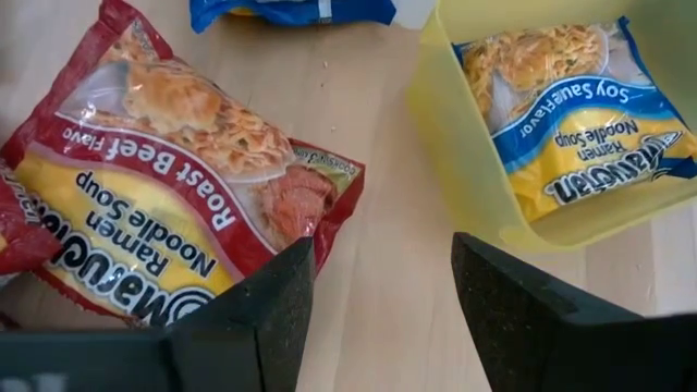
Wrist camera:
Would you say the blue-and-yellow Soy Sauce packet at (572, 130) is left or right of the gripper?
It's right for the blue-and-yellow Soy Sauce packet at (572, 130).
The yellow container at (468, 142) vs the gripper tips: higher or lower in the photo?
In the photo, the yellow container at (468, 142) appears higher than the gripper tips.
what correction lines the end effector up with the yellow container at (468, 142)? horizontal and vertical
4.5 cm right and 2.2 cm up, then it's aligned.
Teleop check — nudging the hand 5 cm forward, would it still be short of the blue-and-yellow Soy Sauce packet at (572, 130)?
yep
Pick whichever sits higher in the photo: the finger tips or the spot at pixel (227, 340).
The finger tips are higher in the photo.
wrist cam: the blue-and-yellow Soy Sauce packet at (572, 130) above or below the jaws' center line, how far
Move 2.3 cm up.
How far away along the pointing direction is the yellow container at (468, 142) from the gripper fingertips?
Roughly 6.4 cm ahead of the tips.
